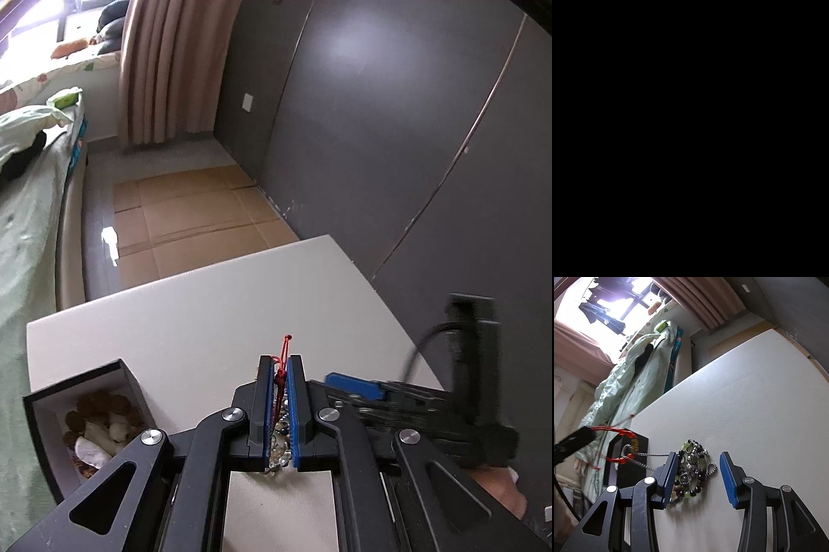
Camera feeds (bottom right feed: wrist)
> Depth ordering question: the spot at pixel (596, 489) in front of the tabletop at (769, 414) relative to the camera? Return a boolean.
False
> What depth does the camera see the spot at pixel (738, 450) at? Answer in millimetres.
123 mm.
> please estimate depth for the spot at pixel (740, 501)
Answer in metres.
0.058 m.
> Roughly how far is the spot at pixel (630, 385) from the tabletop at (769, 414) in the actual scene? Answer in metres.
0.690 m.
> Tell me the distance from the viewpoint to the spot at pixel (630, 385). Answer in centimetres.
64.7 cm.
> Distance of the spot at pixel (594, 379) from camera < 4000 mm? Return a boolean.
True
